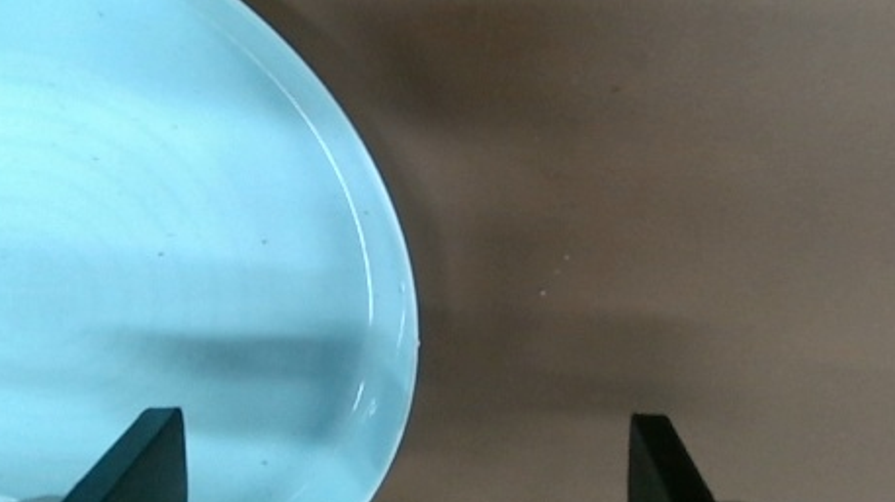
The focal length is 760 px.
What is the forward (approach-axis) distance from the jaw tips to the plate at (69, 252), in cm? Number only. 1.5
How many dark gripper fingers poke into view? Two
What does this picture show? A shiny pale blue plate or shallow dish sits on a plain brown surface, with two dark gripper fingers reaching in from the bottom edge.
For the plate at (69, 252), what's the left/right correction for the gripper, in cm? left by 8.0
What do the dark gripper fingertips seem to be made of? Black plastic or rubber
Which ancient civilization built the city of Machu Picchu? The Inca civilization built Machu Picchu.
